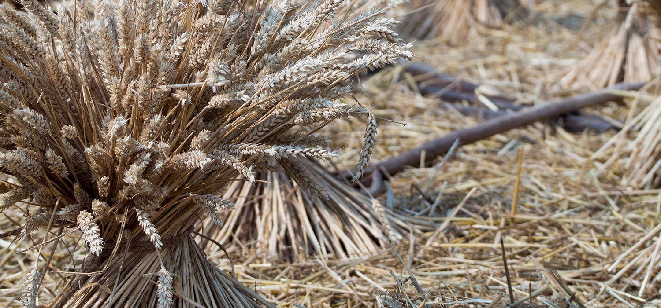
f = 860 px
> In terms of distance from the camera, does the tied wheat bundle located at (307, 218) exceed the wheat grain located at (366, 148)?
Yes.
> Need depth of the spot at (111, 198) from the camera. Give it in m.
~1.03 m.
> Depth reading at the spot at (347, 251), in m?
~1.47 m.
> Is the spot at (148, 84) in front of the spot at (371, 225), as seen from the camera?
Yes.
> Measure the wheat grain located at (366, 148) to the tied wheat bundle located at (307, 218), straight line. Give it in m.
~0.54 m.
